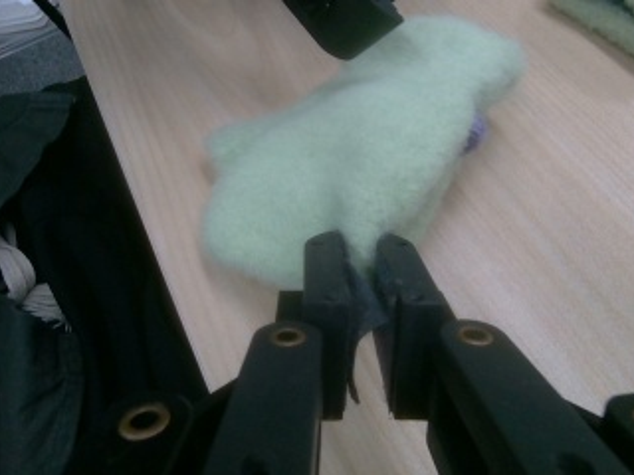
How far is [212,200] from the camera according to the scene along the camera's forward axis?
0.405ft

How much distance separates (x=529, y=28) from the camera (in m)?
0.172

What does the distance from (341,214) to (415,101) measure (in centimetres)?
5.0

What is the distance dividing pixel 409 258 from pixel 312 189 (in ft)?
0.104

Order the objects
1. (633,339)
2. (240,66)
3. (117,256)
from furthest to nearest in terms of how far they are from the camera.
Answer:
(117,256) > (240,66) > (633,339)

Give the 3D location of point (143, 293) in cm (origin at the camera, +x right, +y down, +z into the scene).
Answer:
(-9.7, 3.1, 23.9)

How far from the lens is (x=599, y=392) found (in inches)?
4.57

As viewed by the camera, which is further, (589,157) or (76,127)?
(76,127)

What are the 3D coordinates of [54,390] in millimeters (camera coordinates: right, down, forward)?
(-127, 74, 206)

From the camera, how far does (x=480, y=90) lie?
0.129 metres

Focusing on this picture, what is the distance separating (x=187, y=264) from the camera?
0.468ft

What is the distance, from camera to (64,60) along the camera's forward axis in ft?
3.571

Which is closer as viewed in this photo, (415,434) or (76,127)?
(415,434)

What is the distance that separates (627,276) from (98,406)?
0.228 meters

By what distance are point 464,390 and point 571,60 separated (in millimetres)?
159

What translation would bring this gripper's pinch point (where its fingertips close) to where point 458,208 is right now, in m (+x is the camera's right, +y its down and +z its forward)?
(0.039, -0.016, 0.030)

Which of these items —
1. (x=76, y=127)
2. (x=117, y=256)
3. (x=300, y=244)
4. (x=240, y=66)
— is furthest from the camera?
(x=76, y=127)

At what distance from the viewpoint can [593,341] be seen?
0.122m

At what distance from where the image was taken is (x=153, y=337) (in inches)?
8.89

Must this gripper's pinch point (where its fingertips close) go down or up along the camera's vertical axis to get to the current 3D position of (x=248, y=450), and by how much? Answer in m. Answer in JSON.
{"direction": "down", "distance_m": 0.017}

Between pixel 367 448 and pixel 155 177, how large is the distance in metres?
0.116

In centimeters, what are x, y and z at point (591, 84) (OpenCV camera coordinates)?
(10.1, -5.7, 15.9)

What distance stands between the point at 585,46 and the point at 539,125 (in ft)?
0.144

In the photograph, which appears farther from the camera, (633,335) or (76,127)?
(76,127)

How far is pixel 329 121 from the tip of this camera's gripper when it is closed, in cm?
4.3

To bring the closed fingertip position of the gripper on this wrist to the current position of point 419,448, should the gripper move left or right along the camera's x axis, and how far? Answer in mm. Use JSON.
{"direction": "right", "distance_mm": 19}

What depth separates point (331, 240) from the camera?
0.297 feet
